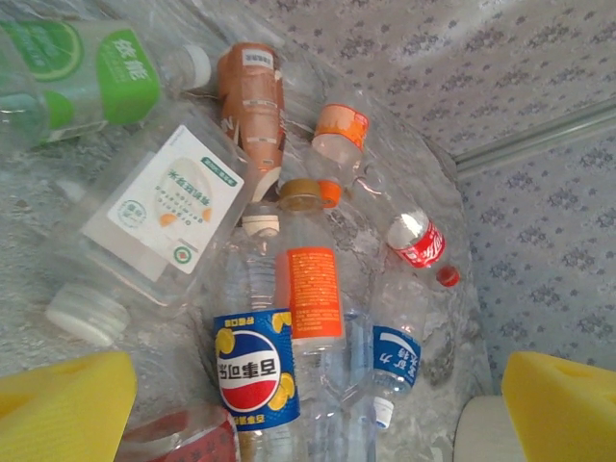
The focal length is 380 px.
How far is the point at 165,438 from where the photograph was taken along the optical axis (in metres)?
0.201

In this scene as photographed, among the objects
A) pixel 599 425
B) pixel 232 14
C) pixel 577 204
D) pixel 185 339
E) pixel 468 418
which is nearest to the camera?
pixel 599 425

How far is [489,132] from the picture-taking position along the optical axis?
0.740 metres

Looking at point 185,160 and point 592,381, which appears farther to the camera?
point 185,160

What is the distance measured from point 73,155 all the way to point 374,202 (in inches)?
12.34

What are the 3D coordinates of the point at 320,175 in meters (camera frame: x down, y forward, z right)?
(-0.062, 0.418, 0.008)

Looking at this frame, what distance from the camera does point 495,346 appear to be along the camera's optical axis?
2.420 feet

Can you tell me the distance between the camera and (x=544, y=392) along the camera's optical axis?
0.254 ft

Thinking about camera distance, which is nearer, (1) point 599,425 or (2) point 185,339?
(1) point 599,425

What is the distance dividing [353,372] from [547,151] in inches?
25.22

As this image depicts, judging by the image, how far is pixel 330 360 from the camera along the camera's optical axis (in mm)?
355

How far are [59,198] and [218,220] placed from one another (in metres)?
0.101

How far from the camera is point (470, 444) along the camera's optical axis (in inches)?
20.20

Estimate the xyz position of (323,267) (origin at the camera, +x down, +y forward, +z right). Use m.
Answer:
(0.030, 0.321, 0.009)

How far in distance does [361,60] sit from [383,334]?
379 millimetres

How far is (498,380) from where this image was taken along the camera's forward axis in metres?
0.704

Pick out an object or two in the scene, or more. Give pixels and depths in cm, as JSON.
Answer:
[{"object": "orange-labelled bottle", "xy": [310, 294], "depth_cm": 30.9}, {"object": "lime-labelled bottle", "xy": [88, 72], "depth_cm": 21.5}, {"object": "white-labelled bottle", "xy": [159, 206], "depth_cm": 23.4}, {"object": "Pepsi bottle", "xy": [255, 370], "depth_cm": 25.4}, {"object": "red-banded bottle", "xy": [416, 242], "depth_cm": 47.6}]

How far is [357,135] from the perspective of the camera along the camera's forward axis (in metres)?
0.423
